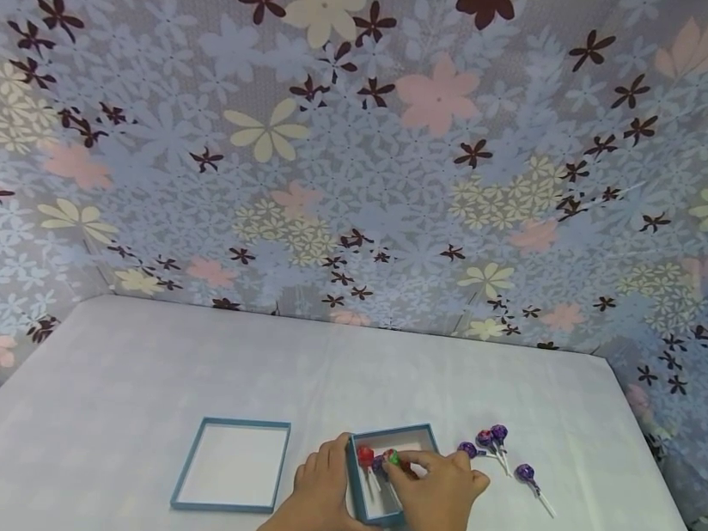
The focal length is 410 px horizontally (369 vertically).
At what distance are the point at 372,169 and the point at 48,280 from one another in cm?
57.0

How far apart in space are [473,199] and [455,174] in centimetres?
5.8

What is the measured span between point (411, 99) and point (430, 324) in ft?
1.570

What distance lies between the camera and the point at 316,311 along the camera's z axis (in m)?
0.800

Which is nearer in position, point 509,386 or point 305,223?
point 305,223

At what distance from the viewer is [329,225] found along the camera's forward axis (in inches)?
24.02

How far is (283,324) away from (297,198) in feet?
1.048

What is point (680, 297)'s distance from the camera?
2.011 ft

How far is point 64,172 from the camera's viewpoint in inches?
23.47

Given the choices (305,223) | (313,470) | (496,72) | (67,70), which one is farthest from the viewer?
(305,223)

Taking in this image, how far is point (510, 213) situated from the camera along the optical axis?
574 mm

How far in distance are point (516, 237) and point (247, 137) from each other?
0.398 m

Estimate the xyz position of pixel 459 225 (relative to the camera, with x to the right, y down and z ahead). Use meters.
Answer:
(0.153, -0.065, 0.588)

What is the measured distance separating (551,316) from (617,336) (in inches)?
5.55

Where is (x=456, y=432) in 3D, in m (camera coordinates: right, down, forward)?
(0.166, 0.301, 0.652)

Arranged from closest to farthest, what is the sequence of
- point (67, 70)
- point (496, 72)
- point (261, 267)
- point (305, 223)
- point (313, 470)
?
point (496, 72) < point (67, 70) < point (313, 470) < point (305, 223) < point (261, 267)

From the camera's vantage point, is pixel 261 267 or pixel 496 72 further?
pixel 261 267

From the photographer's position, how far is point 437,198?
547mm

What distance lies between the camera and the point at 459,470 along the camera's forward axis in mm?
476

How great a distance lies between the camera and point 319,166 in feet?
1.741

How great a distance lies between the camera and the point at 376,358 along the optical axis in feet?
2.521

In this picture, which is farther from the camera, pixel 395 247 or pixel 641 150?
pixel 395 247

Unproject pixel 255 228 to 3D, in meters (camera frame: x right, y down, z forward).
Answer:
(-0.142, -0.060, 0.632)
